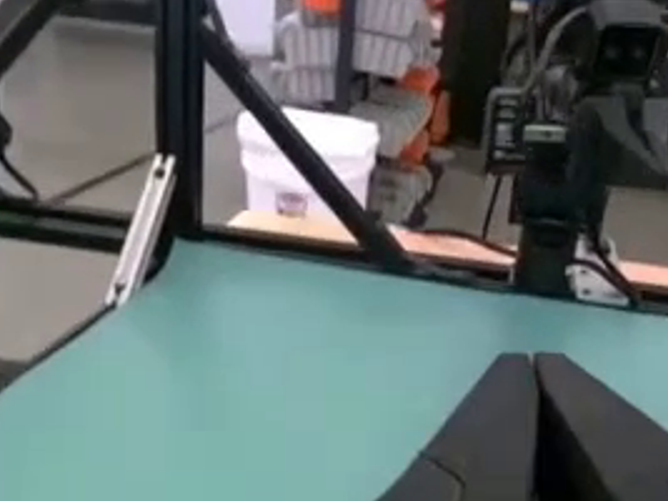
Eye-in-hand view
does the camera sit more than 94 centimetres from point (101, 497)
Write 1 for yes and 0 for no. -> 0
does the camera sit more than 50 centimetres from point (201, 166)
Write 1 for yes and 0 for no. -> 1
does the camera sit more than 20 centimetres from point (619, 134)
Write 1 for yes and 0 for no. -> 1
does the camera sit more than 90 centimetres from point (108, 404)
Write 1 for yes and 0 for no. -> 0
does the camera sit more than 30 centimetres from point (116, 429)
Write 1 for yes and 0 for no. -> 1
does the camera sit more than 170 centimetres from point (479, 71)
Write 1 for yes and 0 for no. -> 1
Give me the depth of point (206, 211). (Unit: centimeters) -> about 85.8 centimetres
